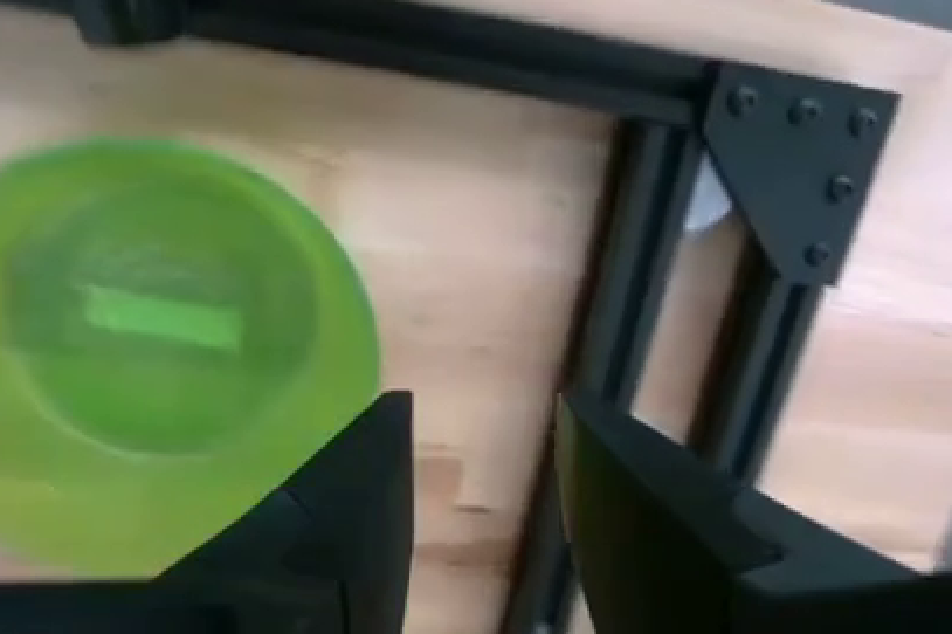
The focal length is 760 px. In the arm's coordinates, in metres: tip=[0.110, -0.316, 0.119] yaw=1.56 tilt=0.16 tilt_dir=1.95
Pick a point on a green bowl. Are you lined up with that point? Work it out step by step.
Green bowl: pixel (125, 361)
Going straight down, the gripper lands at: (395, 224)
Error right in the image ≈ -0.085 m
Error up in the image ≈ -0.040 m
Image right, in the arm's axes = (cos(yaw), sin(yaw)) = (cos(1.56), sin(1.56)) = (0.011, 1.000)
Image up, in the arm's axes = (-sin(yaw), cos(yaw)) = (-1.000, 0.011)
Move = error right × image right + error up × image up = -0.085 × (0.011, 1.000) + (-0.040) × (-1.000, 0.011) = (0.039, -0.085) m
New position = tip + move = (0.110, -0.316) + (0.039, -0.085) = (0.149, -0.401) m
Length of the move = √(0.039² + (-0.085)²) = 0.094 m
Lined up (within 0.02 m)? 0.094 ≥ 0.02, so no
